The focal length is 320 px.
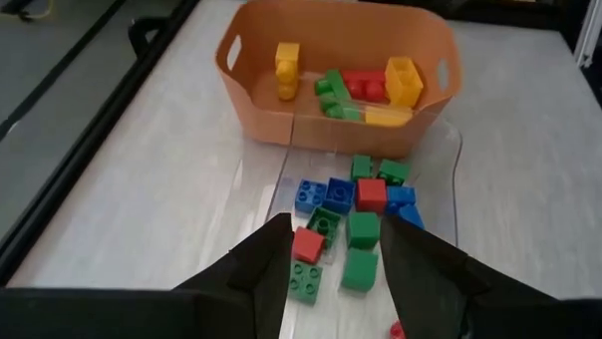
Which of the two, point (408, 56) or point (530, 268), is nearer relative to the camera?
point (530, 268)

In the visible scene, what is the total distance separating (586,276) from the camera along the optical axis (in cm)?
34.6

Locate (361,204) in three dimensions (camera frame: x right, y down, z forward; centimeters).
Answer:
(6.9, 4.1, 37.0)

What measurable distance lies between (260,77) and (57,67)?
2007 mm

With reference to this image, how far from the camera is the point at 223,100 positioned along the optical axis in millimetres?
499

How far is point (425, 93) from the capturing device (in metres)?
0.45

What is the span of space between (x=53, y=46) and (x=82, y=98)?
0.62 meters

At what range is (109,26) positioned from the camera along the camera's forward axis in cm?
221.7

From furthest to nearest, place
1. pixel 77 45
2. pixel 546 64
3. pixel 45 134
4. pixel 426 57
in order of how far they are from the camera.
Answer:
pixel 77 45 > pixel 45 134 > pixel 546 64 > pixel 426 57

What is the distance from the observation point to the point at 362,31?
47.7cm

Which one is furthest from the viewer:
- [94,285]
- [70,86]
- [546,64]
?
[70,86]

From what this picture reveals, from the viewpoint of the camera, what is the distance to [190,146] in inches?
17.48

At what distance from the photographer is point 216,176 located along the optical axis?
16.35 inches

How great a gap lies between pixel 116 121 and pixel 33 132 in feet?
5.28

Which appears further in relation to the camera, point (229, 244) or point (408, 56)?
point (408, 56)

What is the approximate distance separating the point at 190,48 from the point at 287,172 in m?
0.32

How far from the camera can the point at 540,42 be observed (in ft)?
1.98

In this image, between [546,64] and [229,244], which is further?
[546,64]

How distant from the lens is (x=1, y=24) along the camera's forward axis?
2191 millimetres

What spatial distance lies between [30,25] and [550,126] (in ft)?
9.74

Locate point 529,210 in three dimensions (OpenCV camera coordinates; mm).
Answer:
(280, 51, 393)

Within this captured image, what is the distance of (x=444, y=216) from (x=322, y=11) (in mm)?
325

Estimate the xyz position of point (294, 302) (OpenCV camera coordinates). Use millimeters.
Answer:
(-7, 136, 325)
